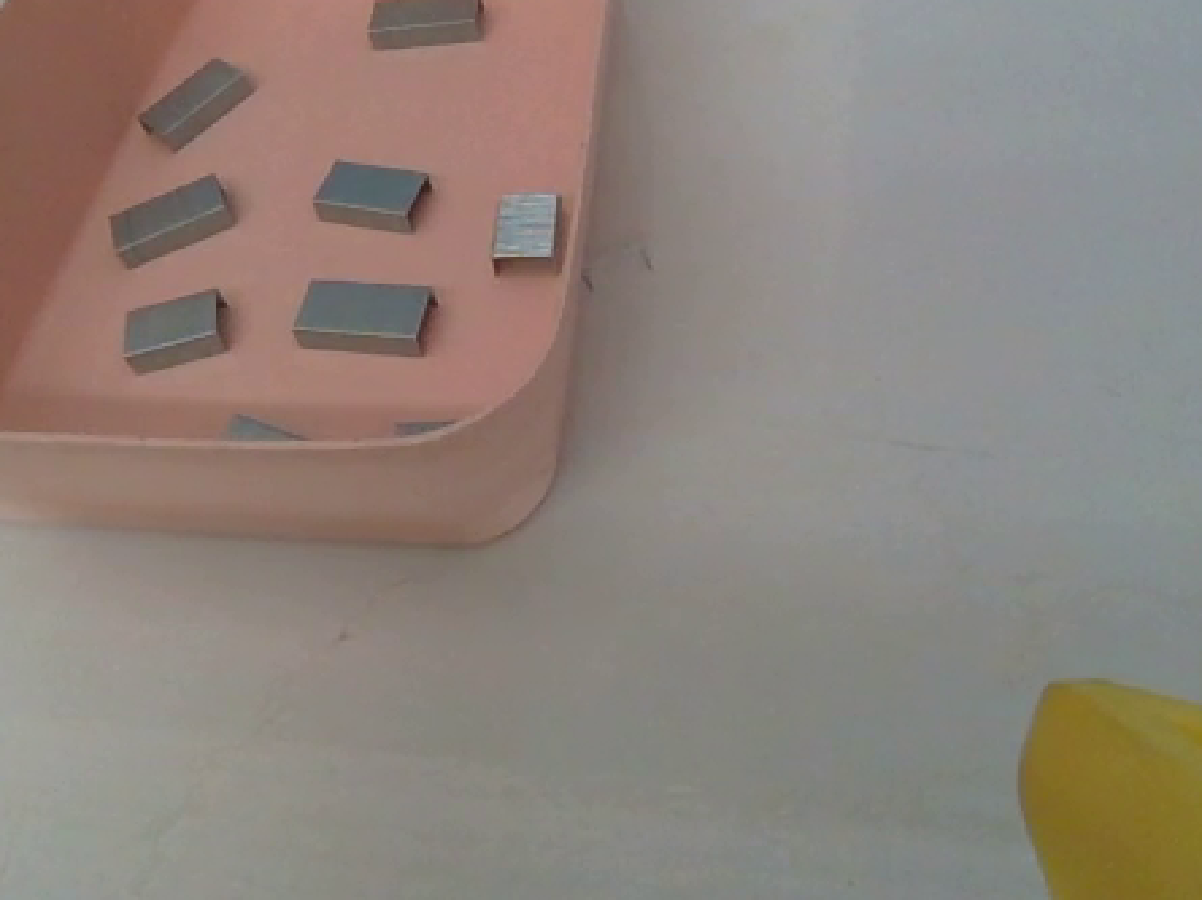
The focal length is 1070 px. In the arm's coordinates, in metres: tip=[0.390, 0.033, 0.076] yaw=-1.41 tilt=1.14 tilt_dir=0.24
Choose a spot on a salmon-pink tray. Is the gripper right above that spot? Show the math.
Salmon-pink tray: at (517, 431)
Spot straight below the gripper: (576, 884)
Error right in the picture: about -0.003 m
Error up in the picture: about 0.051 m
Picture right, in the arm's axes = (cos(yaw), sin(yaw)) = (cos(-1.41), sin(-1.41)) = (0.160, -0.987)
Picture up, in the arm's axes = (-sin(yaw), cos(yaw)) = (0.987, 0.160)
Move = error right * picture right + error up * picture up = -0.003 * (0.160, -0.987) + 0.051 * (0.987, 0.160) = (0.050, 0.011) m
Target = tip + move = (0.390, 0.033) + (0.050, 0.011) = (0.440, 0.044) m
Distance to move = sqrt(0.050^2 + 0.011^2) = 0.051 m
Lined up (within 0.02 m)? 0.051 >= 0.02, so no
